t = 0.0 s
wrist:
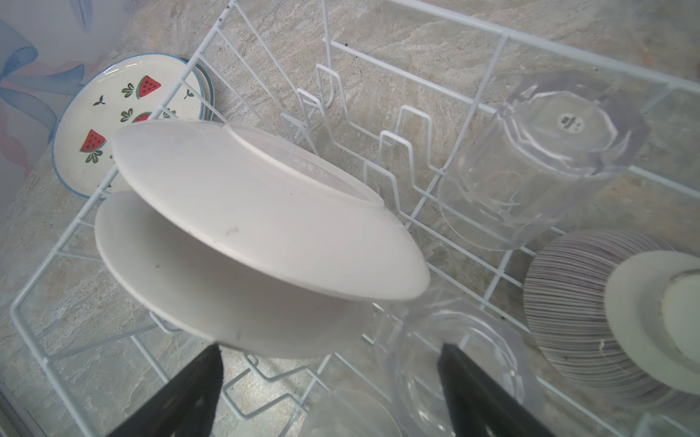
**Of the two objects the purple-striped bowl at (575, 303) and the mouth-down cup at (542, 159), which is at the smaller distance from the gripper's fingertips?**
the mouth-down cup

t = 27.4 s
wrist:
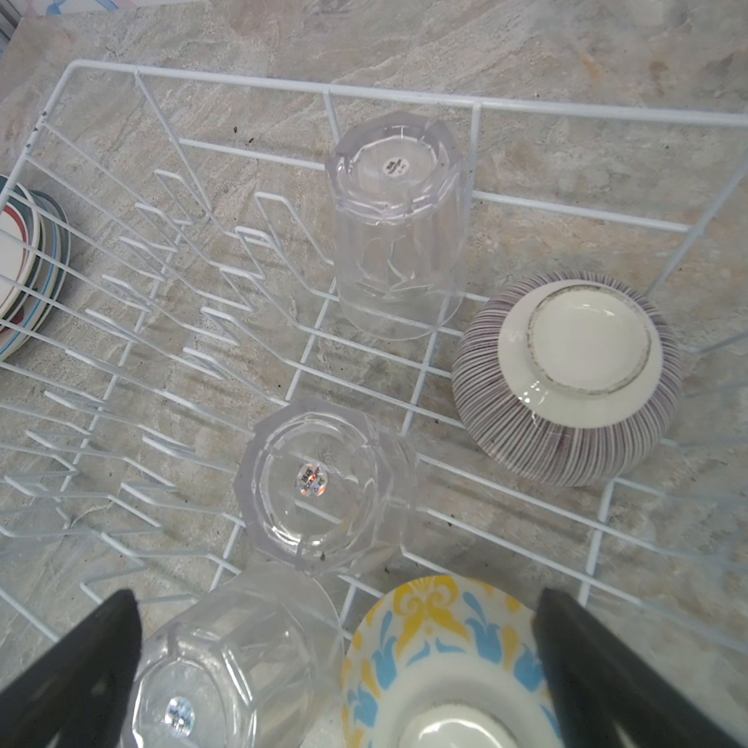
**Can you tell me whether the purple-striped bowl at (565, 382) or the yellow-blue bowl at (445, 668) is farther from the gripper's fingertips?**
the purple-striped bowl

